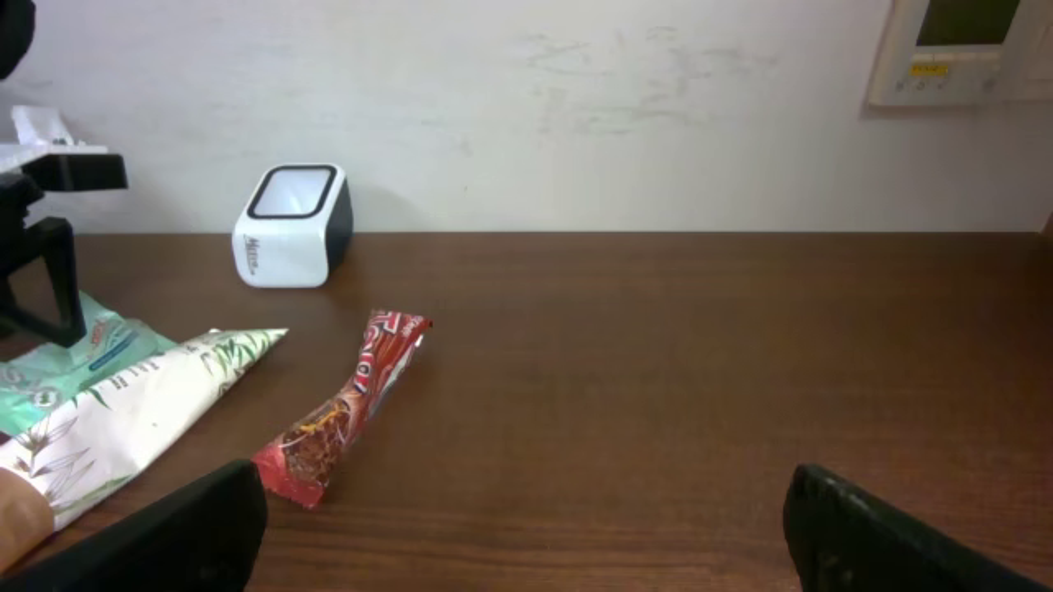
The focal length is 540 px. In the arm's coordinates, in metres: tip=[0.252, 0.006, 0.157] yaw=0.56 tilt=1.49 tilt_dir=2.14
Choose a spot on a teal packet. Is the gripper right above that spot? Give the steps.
Teal packet: pixel (53, 372)
Going straight down, the gripper lands: below the picture
Gap right in the picture ~ -0.323 m
Gap up in the picture ~ 0.217 m
Picture right, in the arm's axes = (cos(yaw), sin(yaw)) = (cos(0.56), sin(0.56)) = (0.847, 0.531)
Picture up, in the arm's axes = (-sin(yaw), cos(yaw)) = (-0.531, 0.847)
Move = gap right * picture right + gap up * picture up = -0.323 * (0.847, 0.531) + 0.217 * (-0.531, 0.847) = (-0.389, 0.012) m
Target = tip + move = (0.252, 0.006) + (-0.389, 0.012) = (-0.137, 0.018) m
Length of the move = sqrt((-0.389)**2 + 0.012**2) = 0.389 m
Lined up (within 0.02 m)? 0.389 >= 0.02, so no
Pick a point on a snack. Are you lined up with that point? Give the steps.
Snack: pixel (298, 459)
Going straight down, the gripper lands: below the picture
Gap right in the picture ~ -0.134 m
Gap up in the picture ~ 0.152 m
Picture right, in the arm's axes = (cos(yaw), sin(yaw)) = (cos(0.56), sin(0.56)) = (0.847, 0.531)
Picture up, in the arm's axes = (-sin(yaw), cos(yaw)) = (-0.531, 0.847)
Move = gap right * picture right + gap up * picture up = -0.134 * (0.847, 0.531) + 0.152 * (-0.531, 0.847) = (-0.194, 0.058) m
Target = tip + move = (0.252, 0.006) + (-0.194, 0.058) = (0.058, 0.064) m
Length of the move = sqrt((-0.194)**2 + 0.058**2) = 0.202 m
Lined up (within 0.02 m)? 0.202 >= 0.02, so no
